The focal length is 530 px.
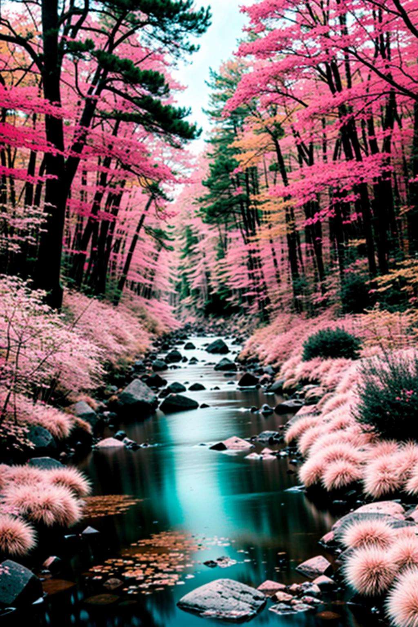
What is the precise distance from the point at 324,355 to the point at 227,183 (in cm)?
1538

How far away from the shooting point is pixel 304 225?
19.7 meters

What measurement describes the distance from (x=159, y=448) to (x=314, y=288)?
1271 centimetres

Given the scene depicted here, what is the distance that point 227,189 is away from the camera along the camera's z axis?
93.9 ft

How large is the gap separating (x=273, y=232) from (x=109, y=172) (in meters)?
9.65

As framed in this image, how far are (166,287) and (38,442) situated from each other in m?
37.7

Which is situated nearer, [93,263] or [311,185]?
[311,185]

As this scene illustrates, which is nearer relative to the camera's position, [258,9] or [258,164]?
[258,9]

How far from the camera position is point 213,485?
8031 millimetres

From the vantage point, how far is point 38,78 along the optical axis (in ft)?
56.1

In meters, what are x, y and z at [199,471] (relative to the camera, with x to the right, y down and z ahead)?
(-0.15, 2.63, 8.86)

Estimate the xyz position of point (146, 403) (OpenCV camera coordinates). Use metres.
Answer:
(-1.76, 2.53, 15.05)

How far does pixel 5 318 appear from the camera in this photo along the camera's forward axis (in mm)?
6984

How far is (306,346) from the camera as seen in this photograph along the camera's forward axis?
50.5 feet

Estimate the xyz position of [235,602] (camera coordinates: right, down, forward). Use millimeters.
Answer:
(219, 2407, 4441)

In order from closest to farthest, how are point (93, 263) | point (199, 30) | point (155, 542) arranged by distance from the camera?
1. point (155, 542)
2. point (199, 30)
3. point (93, 263)

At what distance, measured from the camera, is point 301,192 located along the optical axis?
44.9ft

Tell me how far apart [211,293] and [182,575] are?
47.0 meters

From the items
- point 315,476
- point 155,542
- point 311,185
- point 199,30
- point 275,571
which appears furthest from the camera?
point 311,185

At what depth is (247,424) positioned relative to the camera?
12.0 metres

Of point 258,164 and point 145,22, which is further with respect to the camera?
point 258,164

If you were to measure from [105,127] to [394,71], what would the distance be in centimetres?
1413

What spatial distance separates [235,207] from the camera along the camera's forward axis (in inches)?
1294
